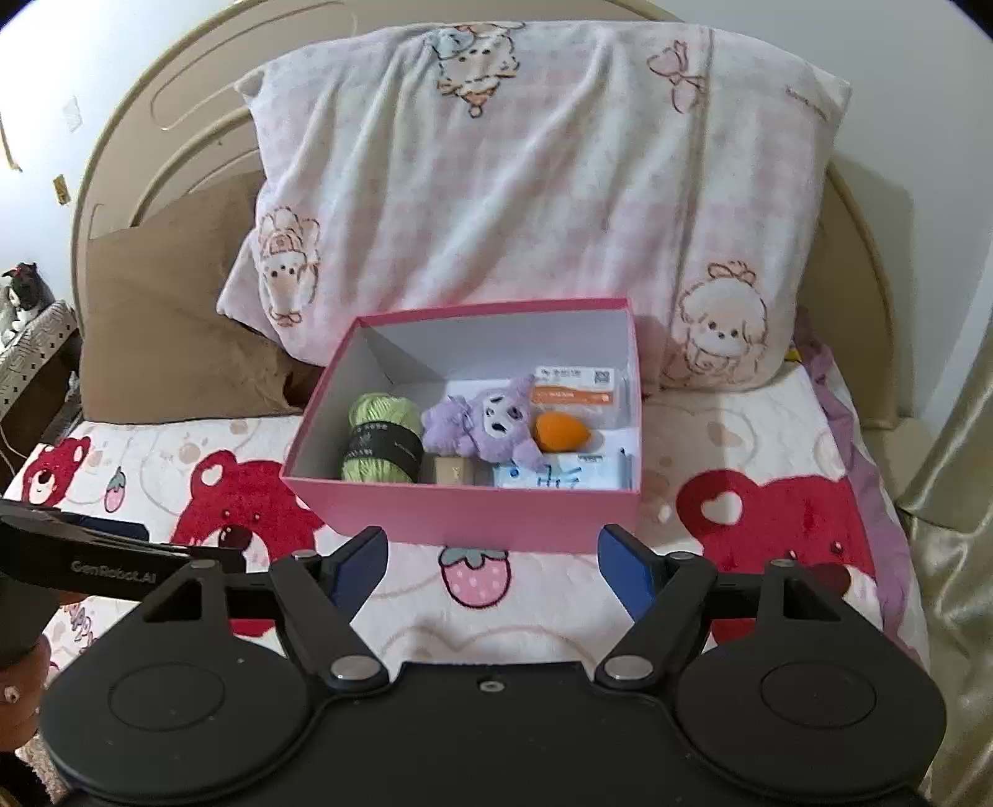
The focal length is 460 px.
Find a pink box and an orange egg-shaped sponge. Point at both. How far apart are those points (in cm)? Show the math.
Pink box: at (429, 354), depth ≈ 49.5 cm
Orange egg-shaped sponge: at (557, 429), depth ≈ 41.8 cm
Difference across the image ≈ 15.1 cm
Depth difference = 49.5 − 41.8 = 7.7 cm
Distance = √(difference across the image² + depth difference²) = √(15.1² + 7.7²) = 16.9 cm
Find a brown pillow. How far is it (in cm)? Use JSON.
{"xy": [160, 354], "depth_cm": 55.3}
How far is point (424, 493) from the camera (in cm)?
32.3
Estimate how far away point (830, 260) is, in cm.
45.2
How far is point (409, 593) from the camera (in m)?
0.38
